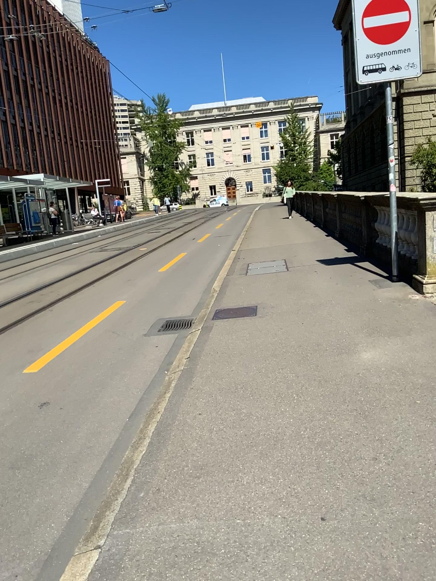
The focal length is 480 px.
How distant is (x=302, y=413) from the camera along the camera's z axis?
2.94 m

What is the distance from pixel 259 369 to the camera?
376 cm

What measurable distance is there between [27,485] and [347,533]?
69.7 inches

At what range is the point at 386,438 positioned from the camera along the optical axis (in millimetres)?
2557

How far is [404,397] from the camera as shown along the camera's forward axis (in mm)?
3004

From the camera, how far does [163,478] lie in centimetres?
247

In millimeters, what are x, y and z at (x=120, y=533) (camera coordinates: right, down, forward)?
(-428, 1063, 2104)

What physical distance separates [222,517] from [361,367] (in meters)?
1.80

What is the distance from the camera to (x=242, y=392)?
133 inches

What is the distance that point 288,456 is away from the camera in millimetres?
2504

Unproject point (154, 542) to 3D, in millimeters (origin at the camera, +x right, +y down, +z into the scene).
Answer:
(-267, 1052, 2008)

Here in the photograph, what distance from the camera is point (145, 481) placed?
2.49 meters

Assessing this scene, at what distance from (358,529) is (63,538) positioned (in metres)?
1.30

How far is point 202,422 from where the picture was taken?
3.03m

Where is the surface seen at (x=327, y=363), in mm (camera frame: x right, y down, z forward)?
(825, 567, 3693)
